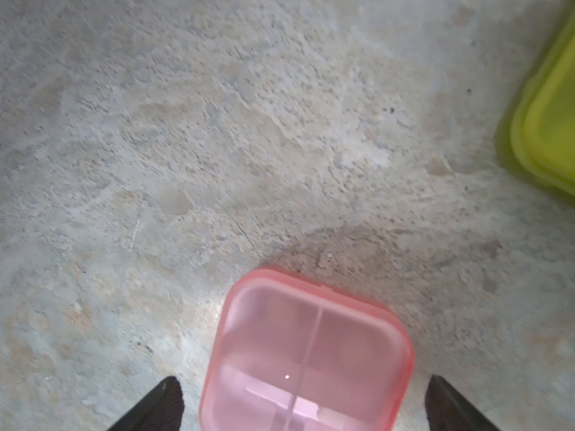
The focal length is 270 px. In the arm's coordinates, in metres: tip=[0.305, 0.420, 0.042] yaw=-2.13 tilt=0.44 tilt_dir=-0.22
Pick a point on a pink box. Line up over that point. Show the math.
Pink box: at (312, 364)
Spot straight below the gripper: (309, 353)
Error right in the picture ≈ 0.001 m
Error up in the picture ≈ -0.004 m
Picture right, in the arm's axes = (cos(yaw), sin(yaw)) = (cos(-2.13), sin(-2.13)) = (-0.531, -0.848)
Picture up, in the arm's axes = (-sin(yaw), cos(yaw)) = (0.848, -0.531)
Move = error right * picture right + error up * picture up = 0.001 * (-0.531, -0.848) + (-0.004) * (0.848, -0.531) = (-0.004, 0.001) m
Target = tip + move = (0.305, 0.420) + (-0.004, 0.001) = (0.301, 0.421) m
Distance to move = sqrt((-0.004)^2 + 0.001^2) = 0.004 m
Already lined up (within 0.02 m)? 0.004 < 0.02, so yes
